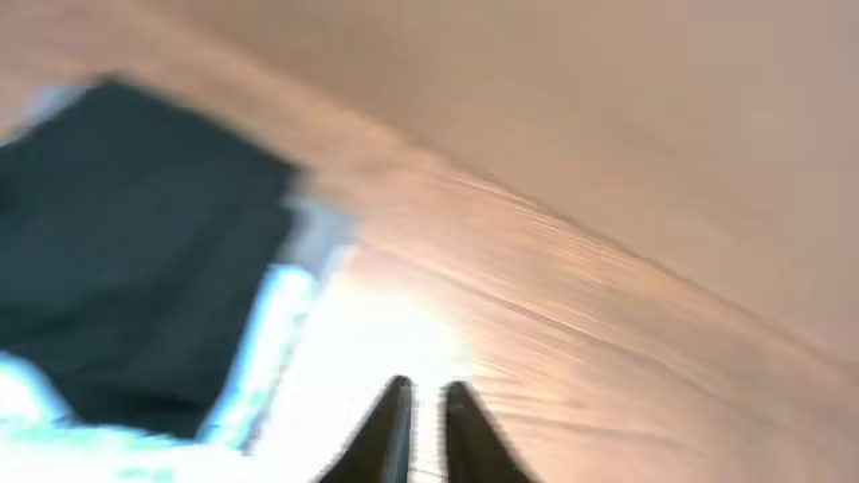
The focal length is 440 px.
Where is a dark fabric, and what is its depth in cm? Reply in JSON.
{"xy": [144, 222], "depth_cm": 27.2}
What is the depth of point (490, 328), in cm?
54.0
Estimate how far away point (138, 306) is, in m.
0.273
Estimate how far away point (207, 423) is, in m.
0.312
